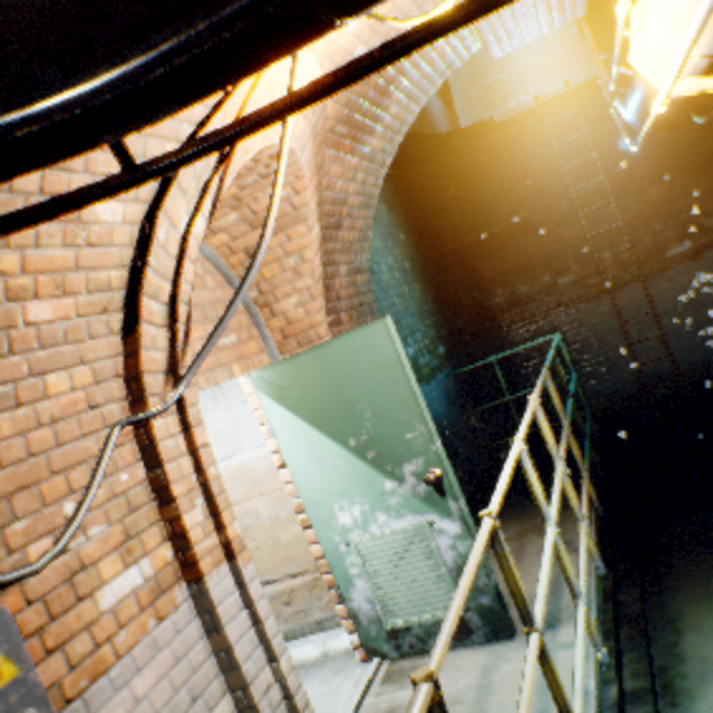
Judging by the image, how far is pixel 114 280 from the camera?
135 inches

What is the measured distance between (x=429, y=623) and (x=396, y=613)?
0.22m

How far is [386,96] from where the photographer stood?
596 cm

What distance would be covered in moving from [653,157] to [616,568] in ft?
18.9

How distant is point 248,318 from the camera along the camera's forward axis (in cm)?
546

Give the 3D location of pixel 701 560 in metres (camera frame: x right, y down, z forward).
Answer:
(3.13, 1.87, 7.23)

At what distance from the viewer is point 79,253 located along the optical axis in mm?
3167

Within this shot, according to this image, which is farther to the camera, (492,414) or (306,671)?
(492,414)

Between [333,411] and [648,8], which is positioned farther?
[333,411]

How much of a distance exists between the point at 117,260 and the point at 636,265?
8.64 metres

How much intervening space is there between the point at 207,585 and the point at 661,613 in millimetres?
4540

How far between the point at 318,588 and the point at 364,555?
76 cm

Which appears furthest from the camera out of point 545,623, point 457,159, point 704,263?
point 457,159

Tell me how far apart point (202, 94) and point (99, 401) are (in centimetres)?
214

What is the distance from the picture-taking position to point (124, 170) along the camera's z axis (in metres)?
1.67

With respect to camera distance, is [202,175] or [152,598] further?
[202,175]

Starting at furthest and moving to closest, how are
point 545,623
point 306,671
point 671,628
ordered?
1. point 671,628
2. point 306,671
3. point 545,623

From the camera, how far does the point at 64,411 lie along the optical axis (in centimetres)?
308

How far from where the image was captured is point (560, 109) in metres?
10.9

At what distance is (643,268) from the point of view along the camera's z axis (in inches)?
429

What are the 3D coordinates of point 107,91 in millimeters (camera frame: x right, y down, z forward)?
(-359, -376, 1181)

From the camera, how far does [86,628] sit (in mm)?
2890

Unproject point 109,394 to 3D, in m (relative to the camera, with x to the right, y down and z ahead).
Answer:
(-1.04, 0.17, 3.38)
